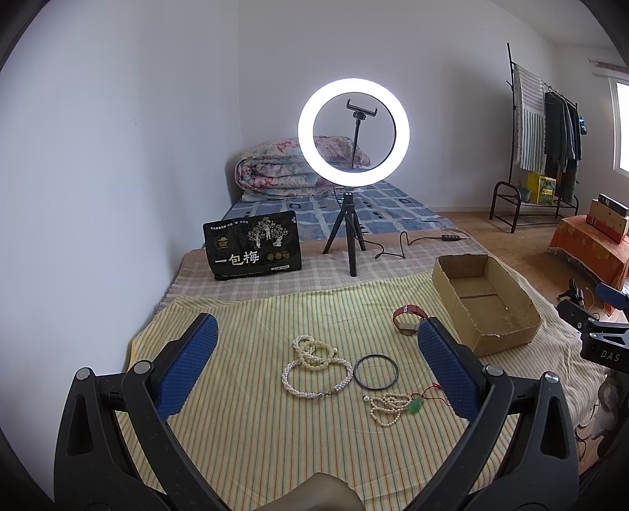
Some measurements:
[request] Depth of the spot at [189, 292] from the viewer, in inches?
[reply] 21.1 in
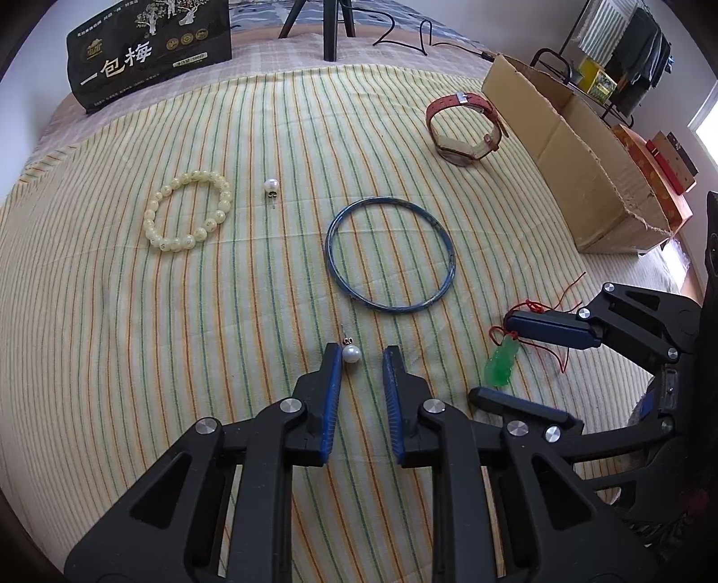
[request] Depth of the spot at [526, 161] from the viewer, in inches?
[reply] 8.3 in
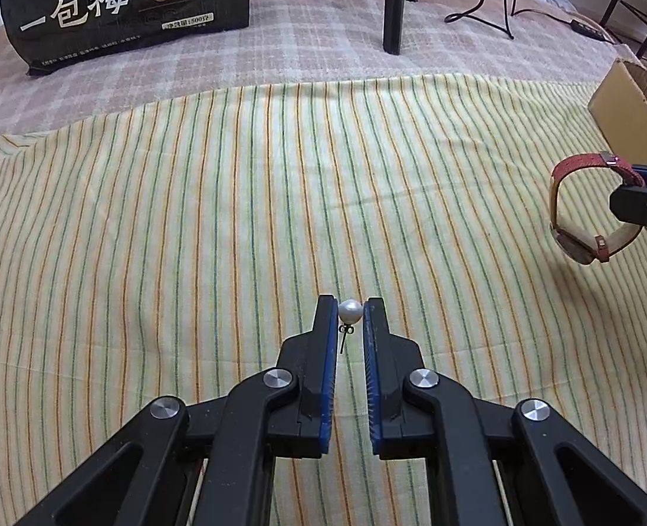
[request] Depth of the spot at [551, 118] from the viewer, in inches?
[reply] 9.4 in
